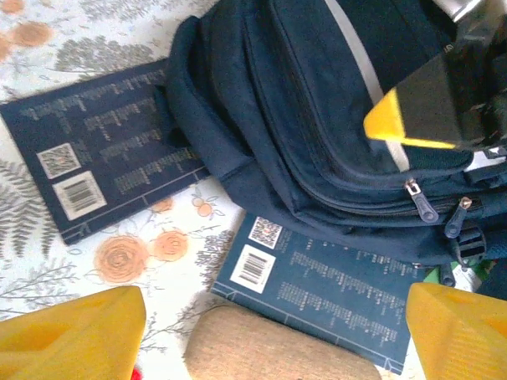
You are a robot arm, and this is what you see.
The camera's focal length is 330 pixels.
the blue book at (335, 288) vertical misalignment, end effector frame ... 5.7 in down
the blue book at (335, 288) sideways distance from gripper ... 2.2 in right
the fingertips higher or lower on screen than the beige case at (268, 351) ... higher
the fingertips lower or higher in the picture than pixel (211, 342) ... higher
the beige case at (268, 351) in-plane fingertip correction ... 0.2 in left, then 5.8 in down
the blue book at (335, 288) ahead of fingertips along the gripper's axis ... 6.0 in
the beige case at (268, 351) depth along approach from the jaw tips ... 3.6 in
